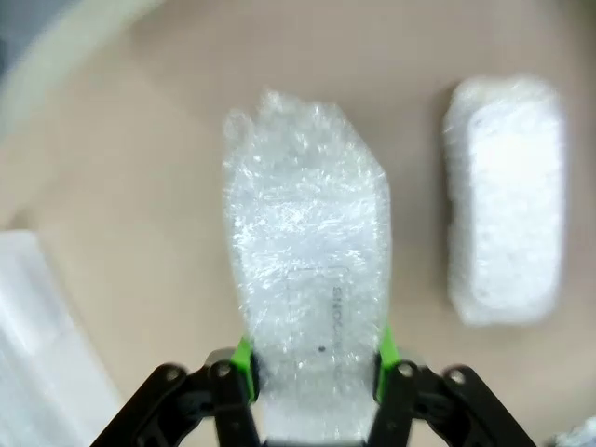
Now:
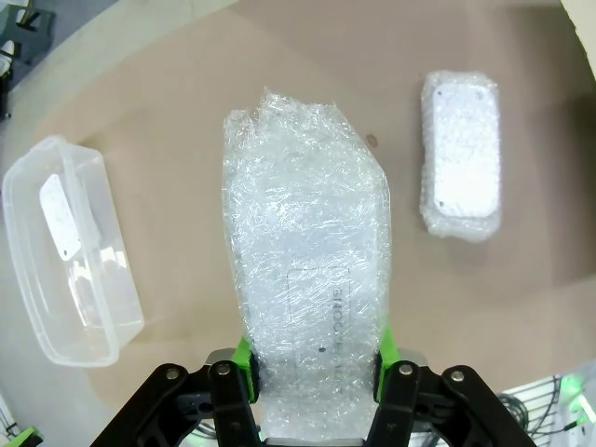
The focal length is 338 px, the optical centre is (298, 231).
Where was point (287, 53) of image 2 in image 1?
[232, 71]
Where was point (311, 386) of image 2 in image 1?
moved
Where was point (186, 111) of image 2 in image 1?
[113, 171]
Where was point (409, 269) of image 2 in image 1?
[433, 354]
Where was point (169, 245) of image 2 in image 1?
[130, 338]
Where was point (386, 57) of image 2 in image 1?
[382, 59]
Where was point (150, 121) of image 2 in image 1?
[75, 187]
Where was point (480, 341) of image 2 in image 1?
[517, 410]
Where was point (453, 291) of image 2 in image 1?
[487, 369]
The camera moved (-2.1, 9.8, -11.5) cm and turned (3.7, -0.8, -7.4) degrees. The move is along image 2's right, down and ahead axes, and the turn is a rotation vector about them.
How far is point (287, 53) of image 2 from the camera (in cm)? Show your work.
Same point in image 1: (232, 71)
Lens distortion: too large to triangulate
Depth by eye ≈ 37.6 cm
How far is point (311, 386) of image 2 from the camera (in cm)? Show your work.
Same point in image 1: it moved, so can't triangulate
Depth by eye ≈ 12.0 cm
